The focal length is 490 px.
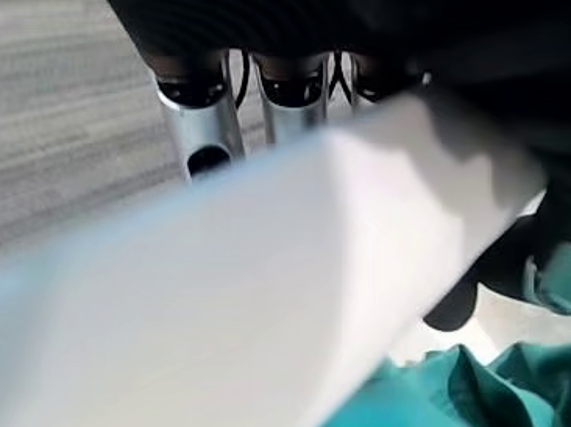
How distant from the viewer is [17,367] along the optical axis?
0.057 m

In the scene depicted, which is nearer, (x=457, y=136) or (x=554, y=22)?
(x=554, y=22)

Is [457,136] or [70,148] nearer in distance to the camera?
[457,136]

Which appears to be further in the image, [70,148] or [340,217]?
[70,148]

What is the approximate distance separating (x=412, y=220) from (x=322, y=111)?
0.226ft

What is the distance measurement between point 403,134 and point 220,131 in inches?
2.62

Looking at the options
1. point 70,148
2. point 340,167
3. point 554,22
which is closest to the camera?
point 554,22

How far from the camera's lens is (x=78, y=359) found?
0.188 feet

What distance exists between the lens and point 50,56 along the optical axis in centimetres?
72.9

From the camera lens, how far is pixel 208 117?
0.126m

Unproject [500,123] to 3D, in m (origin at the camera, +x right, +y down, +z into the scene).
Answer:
(0.035, -0.015, 0.078)

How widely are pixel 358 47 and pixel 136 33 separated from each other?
0.039 m

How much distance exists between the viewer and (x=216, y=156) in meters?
0.133

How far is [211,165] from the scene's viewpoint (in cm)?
13.4

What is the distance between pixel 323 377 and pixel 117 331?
2.5 centimetres

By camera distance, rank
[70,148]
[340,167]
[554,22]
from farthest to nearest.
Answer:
[70,148]
[340,167]
[554,22]

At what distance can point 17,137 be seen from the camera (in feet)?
2.224

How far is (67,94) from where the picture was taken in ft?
2.375

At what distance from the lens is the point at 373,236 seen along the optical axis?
0.067 meters

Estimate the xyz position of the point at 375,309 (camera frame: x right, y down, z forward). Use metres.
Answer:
(0.012, 0.013, 0.065)

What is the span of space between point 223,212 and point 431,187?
0.103 ft

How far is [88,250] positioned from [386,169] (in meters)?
0.040

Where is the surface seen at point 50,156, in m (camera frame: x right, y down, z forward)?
(-0.298, -0.071, 0.686)
